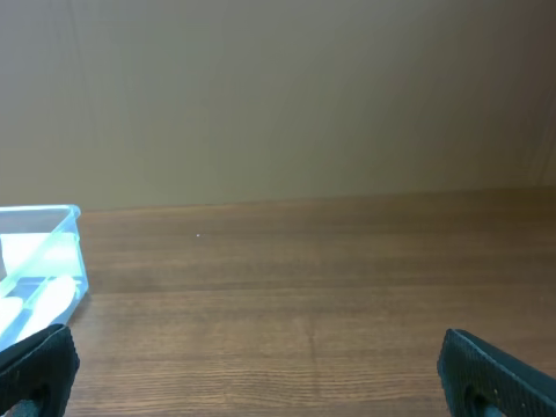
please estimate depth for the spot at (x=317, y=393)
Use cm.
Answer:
about 29.8 centimetres
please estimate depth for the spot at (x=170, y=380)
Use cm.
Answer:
about 30.9 centimetres
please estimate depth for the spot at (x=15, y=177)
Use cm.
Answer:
about 57.8 centimetres
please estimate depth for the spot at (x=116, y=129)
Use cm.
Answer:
about 55.7 centimetres
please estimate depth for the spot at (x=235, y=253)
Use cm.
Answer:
about 48.7 centimetres
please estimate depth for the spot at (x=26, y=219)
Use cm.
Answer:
about 38.9 centimetres
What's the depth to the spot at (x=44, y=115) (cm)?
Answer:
about 53.8 centimetres
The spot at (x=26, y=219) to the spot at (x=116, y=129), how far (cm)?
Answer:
about 21.6 centimetres
